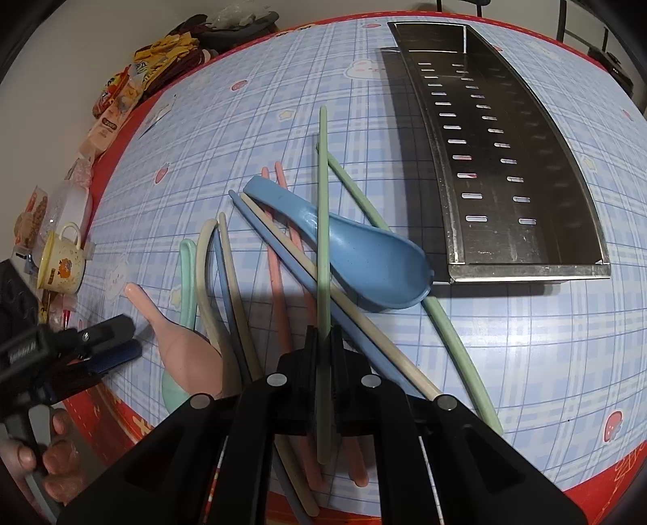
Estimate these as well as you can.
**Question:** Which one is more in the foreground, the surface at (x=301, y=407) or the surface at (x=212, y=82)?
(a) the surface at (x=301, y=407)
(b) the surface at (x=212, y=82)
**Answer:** (a) the surface at (x=301, y=407)

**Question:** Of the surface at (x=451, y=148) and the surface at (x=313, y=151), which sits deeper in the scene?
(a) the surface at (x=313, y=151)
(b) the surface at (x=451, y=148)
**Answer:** (a) the surface at (x=313, y=151)

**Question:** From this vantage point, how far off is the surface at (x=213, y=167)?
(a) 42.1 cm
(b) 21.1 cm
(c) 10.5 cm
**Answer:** (b) 21.1 cm

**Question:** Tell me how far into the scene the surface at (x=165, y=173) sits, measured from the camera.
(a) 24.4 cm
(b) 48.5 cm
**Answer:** (a) 24.4 cm

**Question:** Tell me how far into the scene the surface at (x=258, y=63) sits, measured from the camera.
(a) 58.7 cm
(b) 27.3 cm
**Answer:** (b) 27.3 cm

